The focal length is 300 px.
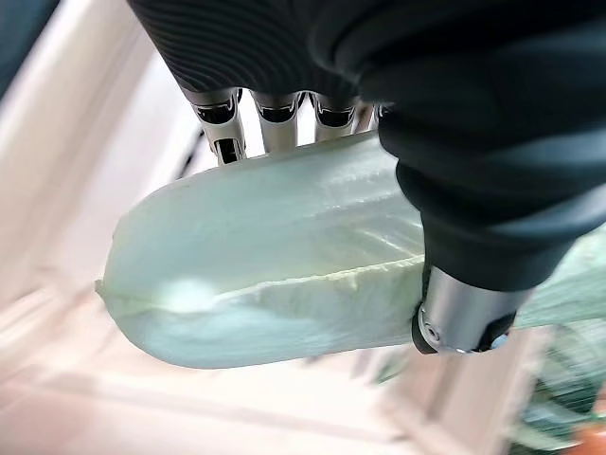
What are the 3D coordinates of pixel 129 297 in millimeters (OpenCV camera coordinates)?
(-66, 18, 108)

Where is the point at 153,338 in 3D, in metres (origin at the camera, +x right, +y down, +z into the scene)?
(-0.057, 0.034, 0.109)

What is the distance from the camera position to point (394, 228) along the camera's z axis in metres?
0.097

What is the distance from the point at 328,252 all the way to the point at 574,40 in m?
0.074

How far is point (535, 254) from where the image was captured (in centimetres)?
6.1

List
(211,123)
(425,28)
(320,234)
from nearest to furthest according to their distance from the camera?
1. (425,28)
2. (320,234)
3. (211,123)

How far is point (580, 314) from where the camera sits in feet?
0.399

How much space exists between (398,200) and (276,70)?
5.2cm

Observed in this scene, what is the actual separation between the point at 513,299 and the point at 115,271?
0.128 metres

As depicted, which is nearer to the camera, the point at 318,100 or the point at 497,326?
the point at 497,326

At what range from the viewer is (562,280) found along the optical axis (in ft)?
0.363

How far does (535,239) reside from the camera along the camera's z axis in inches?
2.24

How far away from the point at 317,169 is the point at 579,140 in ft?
0.247

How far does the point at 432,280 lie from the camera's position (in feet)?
0.274

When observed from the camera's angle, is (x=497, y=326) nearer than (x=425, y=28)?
No

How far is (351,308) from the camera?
105mm

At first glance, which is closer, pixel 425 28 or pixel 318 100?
pixel 425 28

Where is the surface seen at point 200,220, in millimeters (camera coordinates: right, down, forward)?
(-40, -9, 109)

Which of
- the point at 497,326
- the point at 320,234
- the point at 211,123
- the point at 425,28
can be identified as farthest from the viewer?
the point at 211,123

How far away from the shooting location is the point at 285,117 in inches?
5.27

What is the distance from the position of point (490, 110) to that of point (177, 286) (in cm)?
10.3

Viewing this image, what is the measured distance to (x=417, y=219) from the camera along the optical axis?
0.096 metres

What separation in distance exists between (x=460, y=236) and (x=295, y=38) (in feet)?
0.180
